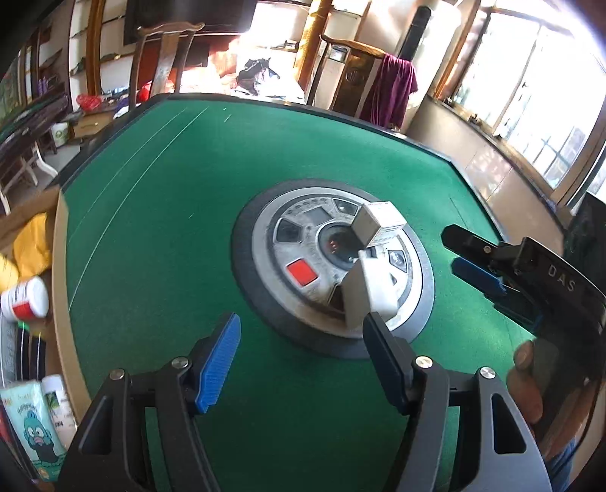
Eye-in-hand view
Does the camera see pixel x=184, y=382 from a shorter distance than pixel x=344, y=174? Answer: yes
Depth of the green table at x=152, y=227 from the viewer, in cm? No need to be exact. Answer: 20 cm or so.
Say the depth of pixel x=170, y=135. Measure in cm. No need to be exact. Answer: Approximately 30 cm.
